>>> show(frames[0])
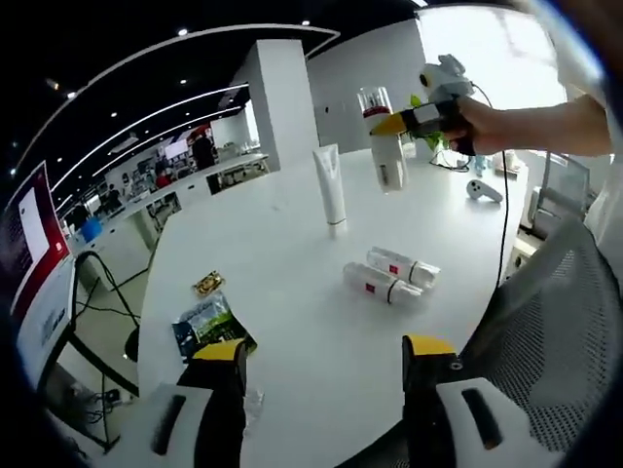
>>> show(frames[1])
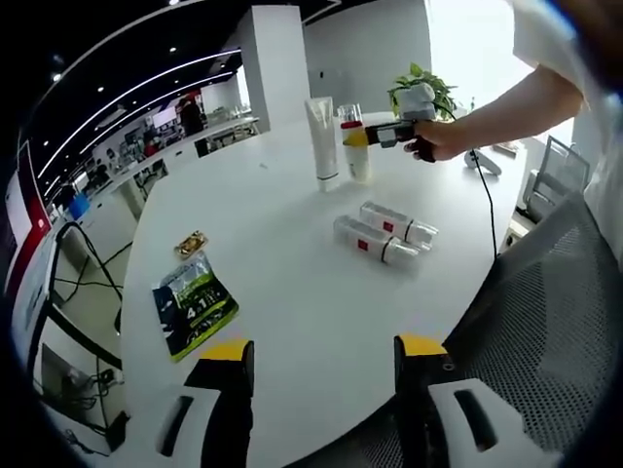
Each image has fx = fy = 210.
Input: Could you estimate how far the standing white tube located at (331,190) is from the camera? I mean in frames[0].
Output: 0.379 m.
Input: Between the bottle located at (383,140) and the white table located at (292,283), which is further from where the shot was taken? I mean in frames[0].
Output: I'd go with the white table.
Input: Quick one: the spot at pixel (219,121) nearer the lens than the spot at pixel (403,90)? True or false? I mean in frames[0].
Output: false
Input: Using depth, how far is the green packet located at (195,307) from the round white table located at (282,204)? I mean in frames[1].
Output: I'd say 0.239 m.
